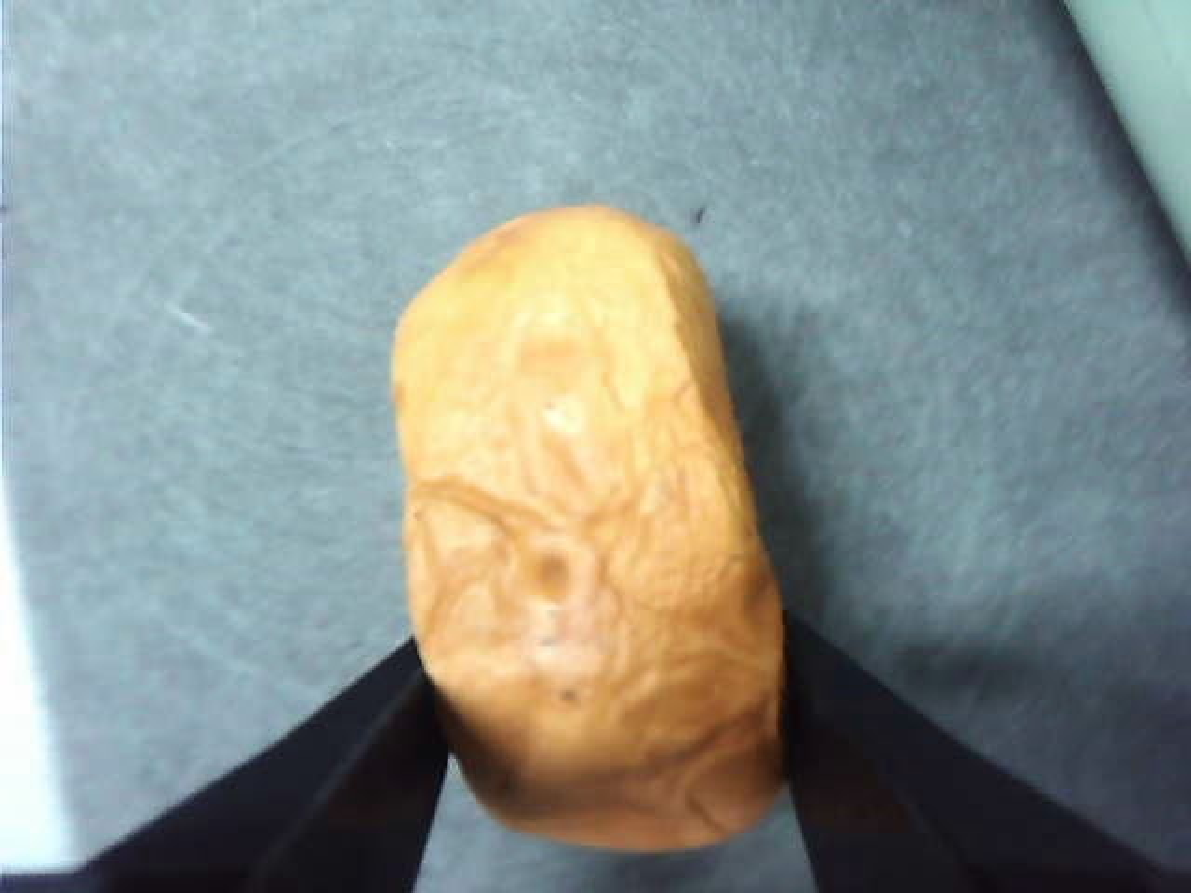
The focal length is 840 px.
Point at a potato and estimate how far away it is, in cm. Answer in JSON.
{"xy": [579, 540], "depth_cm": 9.3}
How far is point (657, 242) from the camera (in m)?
0.110
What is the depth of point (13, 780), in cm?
15.0
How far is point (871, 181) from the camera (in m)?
0.163
